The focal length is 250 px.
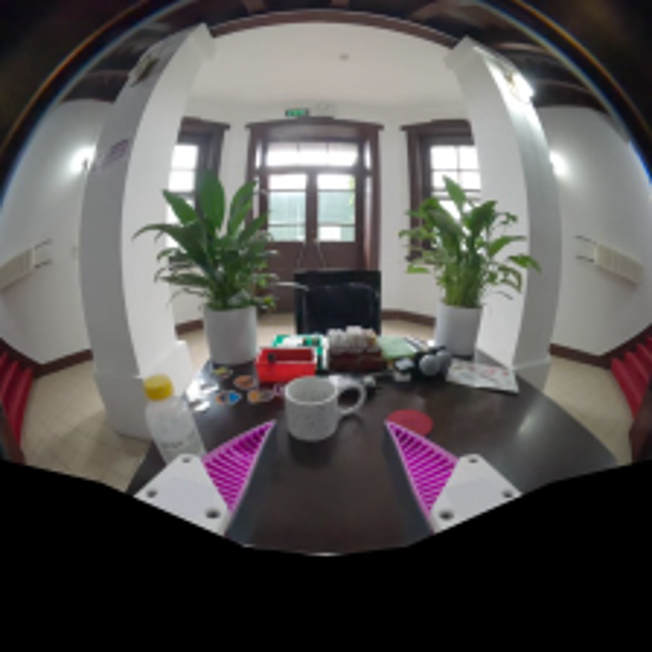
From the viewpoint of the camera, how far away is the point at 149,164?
35.88 inches

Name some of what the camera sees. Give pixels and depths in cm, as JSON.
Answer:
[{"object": "dark table", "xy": [525, 432], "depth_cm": 35.3}]

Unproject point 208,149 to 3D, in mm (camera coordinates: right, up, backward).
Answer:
(-1748, 2580, -2753)

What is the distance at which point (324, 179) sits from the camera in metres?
3.356

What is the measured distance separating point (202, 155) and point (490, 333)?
13.464ft

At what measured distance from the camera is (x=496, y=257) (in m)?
1.242

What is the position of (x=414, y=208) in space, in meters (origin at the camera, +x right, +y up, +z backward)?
(1.243, 1.656, -3.183)

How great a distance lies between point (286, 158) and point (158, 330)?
3215mm

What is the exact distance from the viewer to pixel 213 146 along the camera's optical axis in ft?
8.687

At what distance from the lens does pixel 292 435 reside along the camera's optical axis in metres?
0.415

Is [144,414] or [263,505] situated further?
[144,414]

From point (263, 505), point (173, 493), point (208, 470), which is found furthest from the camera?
point (263, 505)

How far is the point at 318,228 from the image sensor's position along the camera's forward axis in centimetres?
358.5

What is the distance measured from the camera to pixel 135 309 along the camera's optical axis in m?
1.033

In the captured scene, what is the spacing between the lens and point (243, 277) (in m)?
0.661

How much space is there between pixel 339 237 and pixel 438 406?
11.421 ft

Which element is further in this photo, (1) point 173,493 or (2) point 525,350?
(2) point 525,350

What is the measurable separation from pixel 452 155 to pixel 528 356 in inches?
121.76
